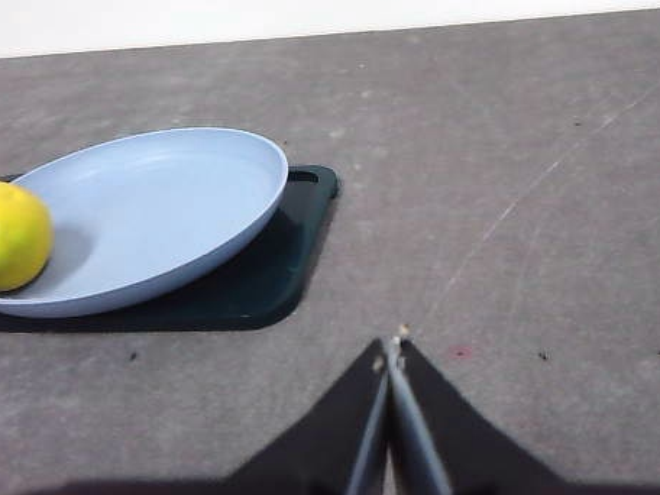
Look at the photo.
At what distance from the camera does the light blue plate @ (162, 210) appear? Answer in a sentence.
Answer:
I'd estimate 431 millimeters.
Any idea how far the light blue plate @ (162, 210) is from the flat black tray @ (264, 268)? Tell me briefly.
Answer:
Roughly 99 millimeters.
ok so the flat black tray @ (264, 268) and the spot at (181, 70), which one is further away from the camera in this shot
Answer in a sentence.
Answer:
The spot at (181, 70) is the more distant one.
